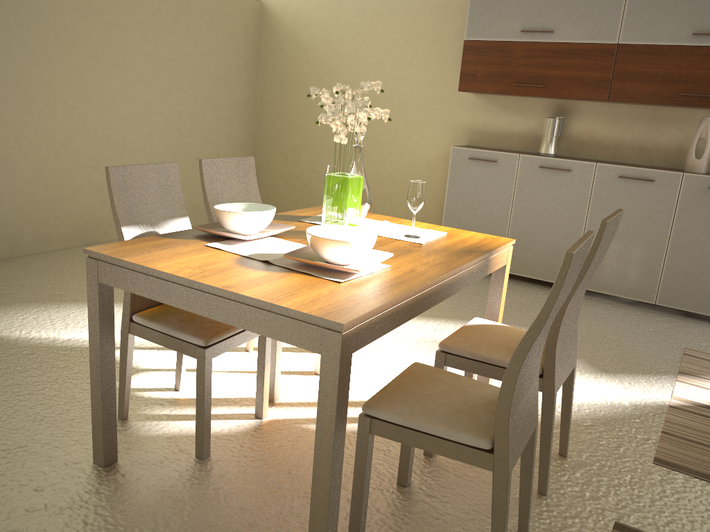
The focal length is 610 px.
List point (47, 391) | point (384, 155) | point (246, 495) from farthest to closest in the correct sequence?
1. point (384, 155)
2. point (47, 391)
3. point (246, 495)

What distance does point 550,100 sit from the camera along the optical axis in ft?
16.3

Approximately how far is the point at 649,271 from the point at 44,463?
4.05 metres

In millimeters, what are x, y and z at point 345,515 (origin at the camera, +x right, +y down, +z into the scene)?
(-31, 822, 2028)

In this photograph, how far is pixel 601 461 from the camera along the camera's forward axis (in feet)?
8.10

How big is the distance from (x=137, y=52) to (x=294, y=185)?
6.59ft

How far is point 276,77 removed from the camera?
630 cm

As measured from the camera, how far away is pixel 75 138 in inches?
187

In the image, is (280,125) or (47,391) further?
(280,125)

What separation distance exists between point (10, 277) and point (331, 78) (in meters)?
3.38

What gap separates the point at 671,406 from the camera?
3.00 metres

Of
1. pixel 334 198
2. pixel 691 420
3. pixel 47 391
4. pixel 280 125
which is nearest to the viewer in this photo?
pixel 334 198

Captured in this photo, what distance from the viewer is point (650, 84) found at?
427cm

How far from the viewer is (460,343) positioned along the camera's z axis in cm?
230

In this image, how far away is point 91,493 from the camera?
2.03m

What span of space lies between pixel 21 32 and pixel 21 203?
1.19m

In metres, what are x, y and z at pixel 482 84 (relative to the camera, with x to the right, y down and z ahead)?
(1.01, -1.44, 4.88)

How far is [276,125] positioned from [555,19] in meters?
2.99

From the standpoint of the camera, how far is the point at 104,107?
4.92m

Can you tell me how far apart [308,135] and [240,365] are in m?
3.65

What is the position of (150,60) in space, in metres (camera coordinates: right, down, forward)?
(-1.73, -1.74, 5.20)

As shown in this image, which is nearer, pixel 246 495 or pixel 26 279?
pixel 246 495

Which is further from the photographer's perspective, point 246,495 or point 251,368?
point 251,368
